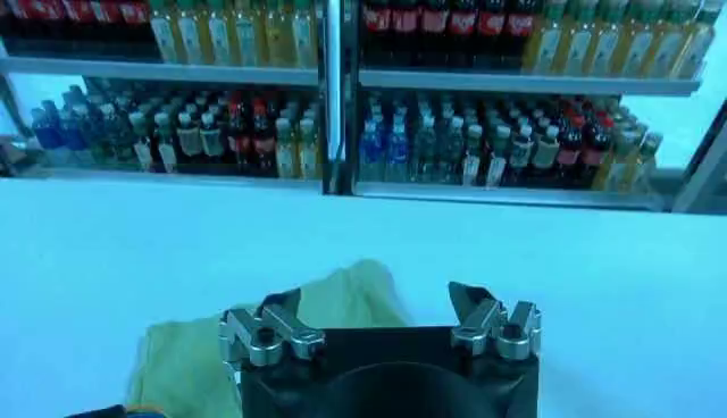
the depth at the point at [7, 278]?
Approx. 629 millimetres
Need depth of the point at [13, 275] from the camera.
Approx. 637 millimetres
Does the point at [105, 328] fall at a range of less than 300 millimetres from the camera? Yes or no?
No
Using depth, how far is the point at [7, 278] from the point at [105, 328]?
Approx. 231 millimetres
